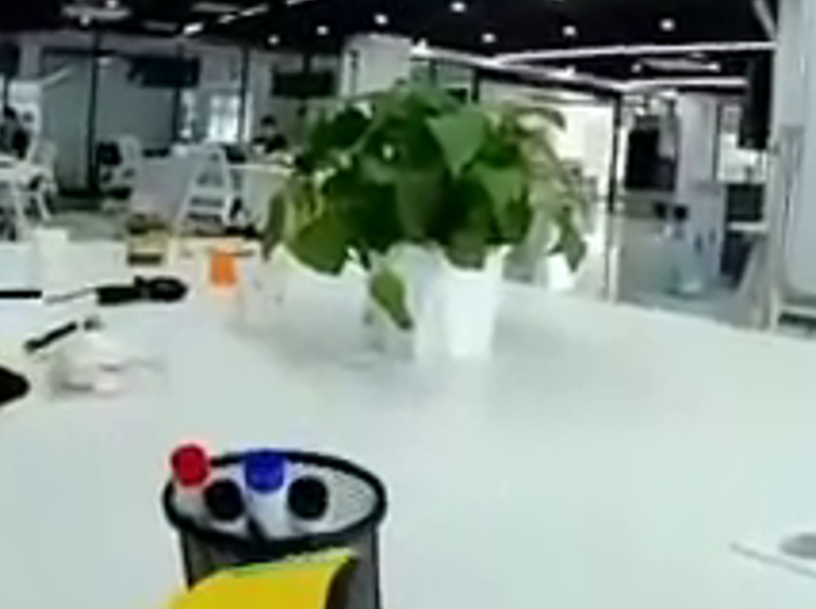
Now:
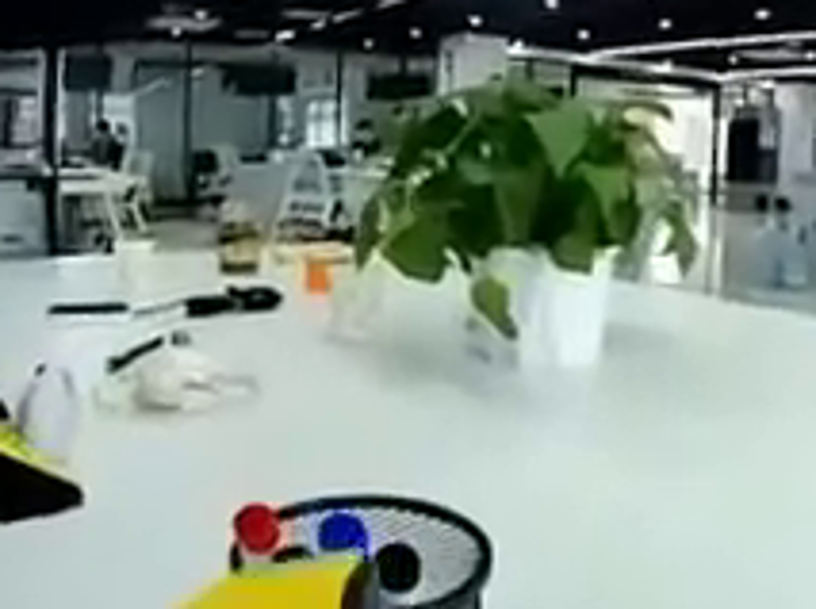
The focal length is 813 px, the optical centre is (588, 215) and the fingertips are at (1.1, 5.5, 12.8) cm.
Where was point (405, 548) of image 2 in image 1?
[313, 483]
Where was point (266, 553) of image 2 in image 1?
[196, 489]
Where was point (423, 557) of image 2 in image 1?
[329, 496]
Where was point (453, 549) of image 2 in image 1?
[355, 493]
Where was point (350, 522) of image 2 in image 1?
[272, 464]
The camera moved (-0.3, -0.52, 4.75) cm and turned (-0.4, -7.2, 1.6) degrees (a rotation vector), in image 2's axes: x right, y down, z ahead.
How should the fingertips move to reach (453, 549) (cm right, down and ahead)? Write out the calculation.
Same point in image 1: (355, 493)
Lens distortion: large, but it has little effect on this depth
Corrected for the turn = (355, 493) rotated by (0.4, 7.2, -1.6) degrees = (470, 484)
Parallax in y = 484 − 549 = -65 px
Pixels from centre = 484 − 215 = 269 px
Depth = (focal length × move down − pixels from centre × move ahead) / parallax = (813 × (-0.52) − 269 × 4.75) / (-65) = (-422.76 − 1277.75) / (-65) = -1700.51 / (-65) = 26.2 cm
Right of the camera ≈ -4.7 cm
Down from the camera ≈ 11.6 cm
Offset = (right, down, depth) − fingertips = (-4.7, 11.6, 26.2) − (1.1, 5.5, 12.8) = (-5.8, 6.1, 13.4) cm
Would closing now pinch that exact spot? no
